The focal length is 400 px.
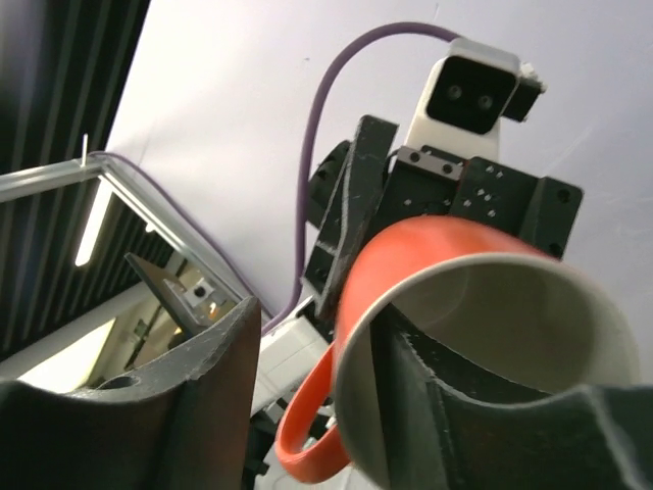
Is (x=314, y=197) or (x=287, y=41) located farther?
(x=287, y=41)

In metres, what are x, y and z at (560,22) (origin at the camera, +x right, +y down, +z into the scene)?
(0.264, -0.254, 0.445)

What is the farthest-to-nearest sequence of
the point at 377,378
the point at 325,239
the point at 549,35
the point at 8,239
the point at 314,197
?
the point at 8,239
the point at 549,35
the point at 314,197
the point at 325,239
the point at 377,378

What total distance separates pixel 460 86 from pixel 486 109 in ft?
0.067

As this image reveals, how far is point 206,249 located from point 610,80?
69.6 centimetres

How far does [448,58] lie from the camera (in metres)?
0.218

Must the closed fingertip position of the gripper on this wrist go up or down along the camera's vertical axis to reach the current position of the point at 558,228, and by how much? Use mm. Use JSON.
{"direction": "up", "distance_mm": 30}

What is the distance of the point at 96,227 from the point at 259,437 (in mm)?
3308

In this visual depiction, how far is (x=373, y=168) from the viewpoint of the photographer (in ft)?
0.682

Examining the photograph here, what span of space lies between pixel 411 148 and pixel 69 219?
340.9 centimetres

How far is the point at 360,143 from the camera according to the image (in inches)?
8.38

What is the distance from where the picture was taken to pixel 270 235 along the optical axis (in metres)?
0.733

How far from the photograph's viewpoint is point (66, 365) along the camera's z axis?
12.683 feet

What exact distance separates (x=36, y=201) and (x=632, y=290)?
3.089m

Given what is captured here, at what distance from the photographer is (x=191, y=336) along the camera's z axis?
2.202 feet

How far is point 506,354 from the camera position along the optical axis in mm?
163

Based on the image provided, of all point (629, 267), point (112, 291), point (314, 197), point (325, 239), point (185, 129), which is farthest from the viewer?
point (112, 291)

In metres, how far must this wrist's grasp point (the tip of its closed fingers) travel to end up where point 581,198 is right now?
0.156

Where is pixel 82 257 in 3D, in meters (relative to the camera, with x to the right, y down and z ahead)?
(-2.025, 0.077, 3.285)

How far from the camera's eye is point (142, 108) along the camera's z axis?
749 mm

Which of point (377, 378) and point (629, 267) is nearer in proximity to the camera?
point (377, 378)

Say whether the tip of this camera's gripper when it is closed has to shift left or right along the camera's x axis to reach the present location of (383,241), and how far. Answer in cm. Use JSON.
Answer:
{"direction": "right", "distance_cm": 2.6}

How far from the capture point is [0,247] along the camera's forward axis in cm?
255.0

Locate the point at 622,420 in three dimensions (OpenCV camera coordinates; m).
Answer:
(0.025, 0.014, 0.033)

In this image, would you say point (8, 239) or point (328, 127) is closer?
point (328, 127)

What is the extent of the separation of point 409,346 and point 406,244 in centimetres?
4.7

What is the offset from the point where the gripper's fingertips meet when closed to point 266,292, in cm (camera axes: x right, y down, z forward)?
(-11.4, 6.7, 64.5)
